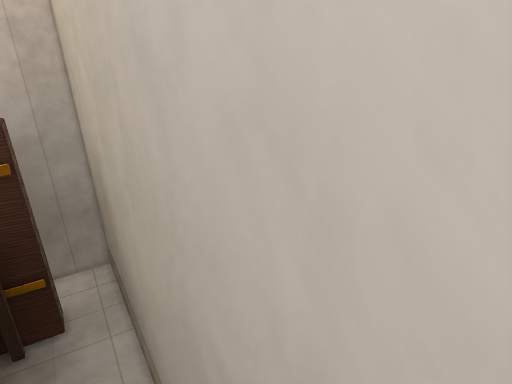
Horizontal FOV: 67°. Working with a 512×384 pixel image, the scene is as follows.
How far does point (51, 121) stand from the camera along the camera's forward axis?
8.341 feet

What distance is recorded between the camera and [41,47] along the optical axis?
2.401 m

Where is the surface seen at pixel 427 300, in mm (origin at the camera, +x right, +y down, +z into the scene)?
(98, 62, 220)

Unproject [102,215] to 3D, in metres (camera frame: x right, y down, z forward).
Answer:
(-1.110, 0.170, 2.789)

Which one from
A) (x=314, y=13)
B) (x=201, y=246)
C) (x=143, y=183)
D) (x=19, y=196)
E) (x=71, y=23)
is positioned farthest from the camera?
(x=19, y=196)

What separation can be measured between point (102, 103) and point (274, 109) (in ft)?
3.779

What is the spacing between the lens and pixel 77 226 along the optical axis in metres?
2.813

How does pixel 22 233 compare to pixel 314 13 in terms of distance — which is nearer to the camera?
pixel 314 13

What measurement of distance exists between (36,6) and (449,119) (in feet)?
9.168

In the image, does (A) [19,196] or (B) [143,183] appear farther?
(A) [19,196]

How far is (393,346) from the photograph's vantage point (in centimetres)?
25.5

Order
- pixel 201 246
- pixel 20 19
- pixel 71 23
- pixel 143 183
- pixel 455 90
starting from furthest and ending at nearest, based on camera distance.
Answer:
pixel 20 19 → pixel 71 23 → pixel 143 183 → pixel 201 246 → pixel 455 90

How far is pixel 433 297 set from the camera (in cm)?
21.5

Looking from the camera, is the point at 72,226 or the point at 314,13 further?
the point at 72,226

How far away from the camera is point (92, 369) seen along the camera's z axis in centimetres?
200.4

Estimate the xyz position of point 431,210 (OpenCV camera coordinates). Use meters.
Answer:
(0.092, 0.010, 0.203)

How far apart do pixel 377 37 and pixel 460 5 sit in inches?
1.91

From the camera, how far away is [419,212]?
8.27 inches

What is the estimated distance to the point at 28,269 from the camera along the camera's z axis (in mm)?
2083

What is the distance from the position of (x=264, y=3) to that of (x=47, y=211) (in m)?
2.815

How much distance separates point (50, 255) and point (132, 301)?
102.1cm

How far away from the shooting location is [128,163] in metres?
1.104

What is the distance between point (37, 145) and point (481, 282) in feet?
9.326
